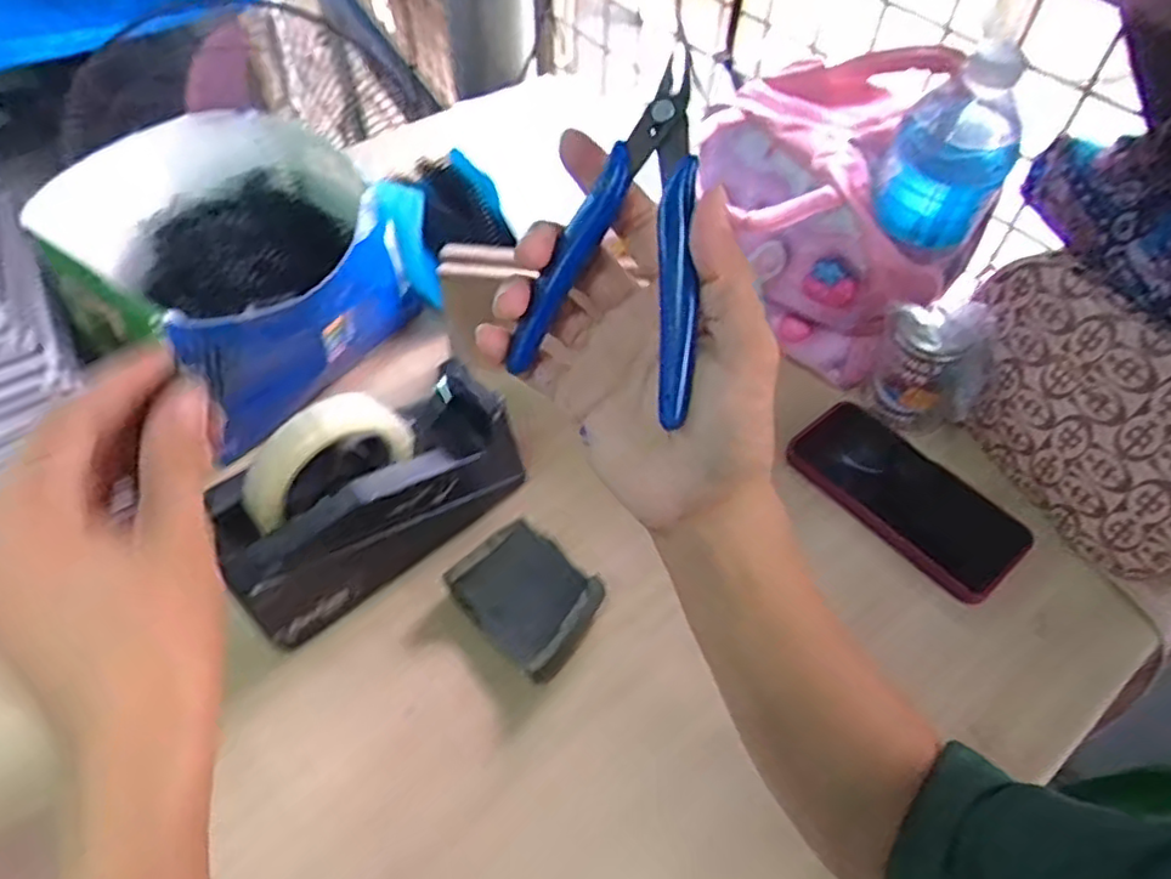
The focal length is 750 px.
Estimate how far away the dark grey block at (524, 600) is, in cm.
47.6
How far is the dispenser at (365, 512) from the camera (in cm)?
46.9
